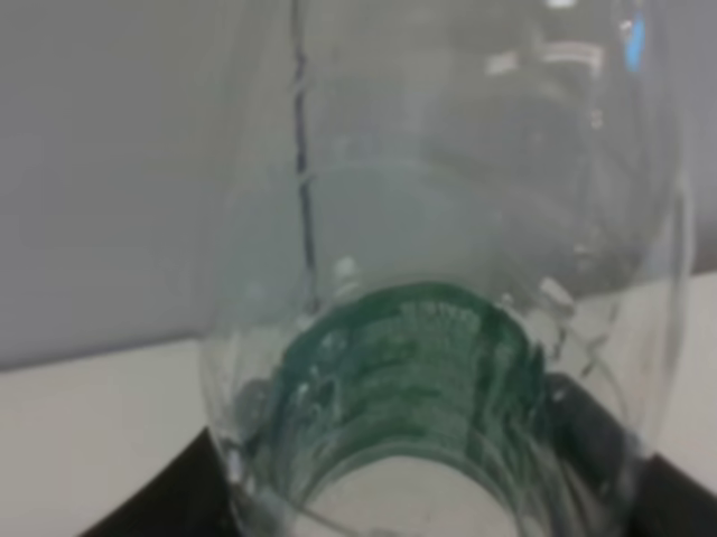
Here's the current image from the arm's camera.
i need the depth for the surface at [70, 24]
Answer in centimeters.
27.2 centimeters from the camera.
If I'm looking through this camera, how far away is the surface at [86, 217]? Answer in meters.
0.312 meters, roughly.
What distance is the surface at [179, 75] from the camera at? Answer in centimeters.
I'd say 29.0 centimeters.
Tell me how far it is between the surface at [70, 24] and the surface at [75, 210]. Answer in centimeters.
The distance is about 8.2 centimeters.
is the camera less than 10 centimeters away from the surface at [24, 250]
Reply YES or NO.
NO.
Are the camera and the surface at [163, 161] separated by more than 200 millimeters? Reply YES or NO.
YES.
